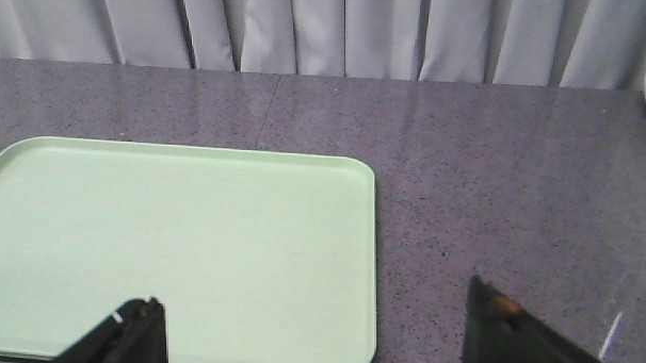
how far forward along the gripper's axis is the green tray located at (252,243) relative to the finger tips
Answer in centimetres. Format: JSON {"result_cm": 30.0}
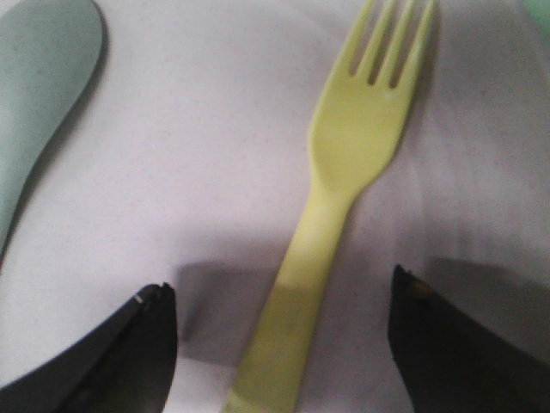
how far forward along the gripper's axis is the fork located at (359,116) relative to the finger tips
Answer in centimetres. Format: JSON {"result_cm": 2.6}
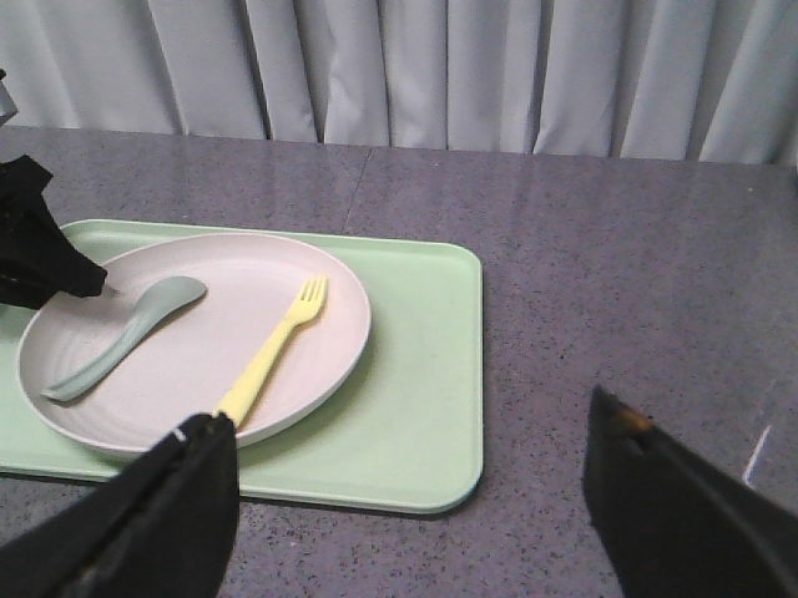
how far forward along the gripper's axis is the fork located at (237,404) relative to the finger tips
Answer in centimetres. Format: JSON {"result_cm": 23.1}
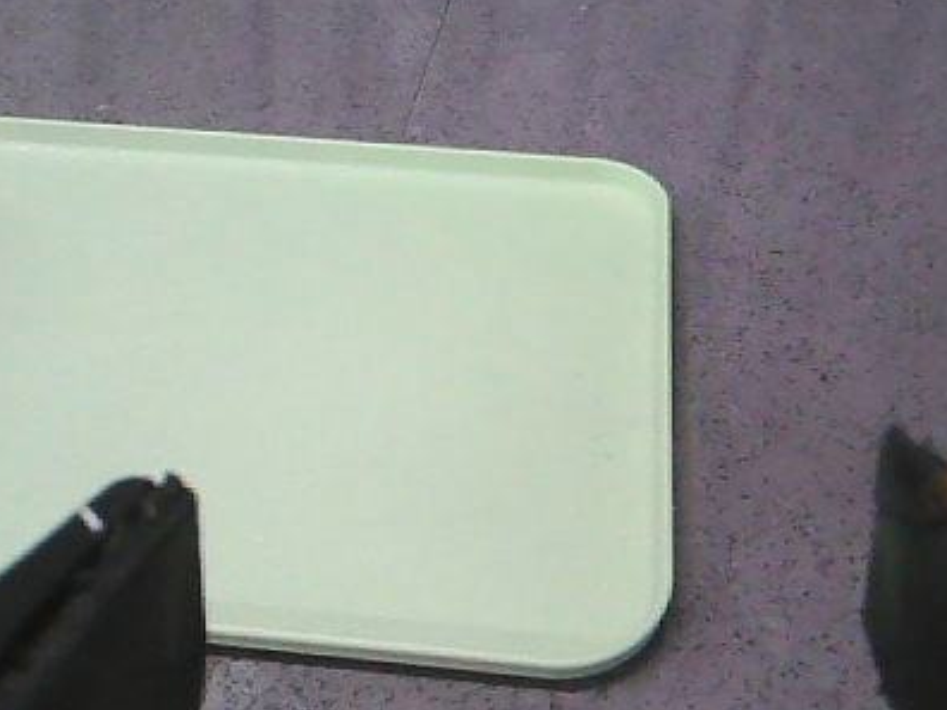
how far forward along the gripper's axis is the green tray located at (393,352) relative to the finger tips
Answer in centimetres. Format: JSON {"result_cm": 30.0}
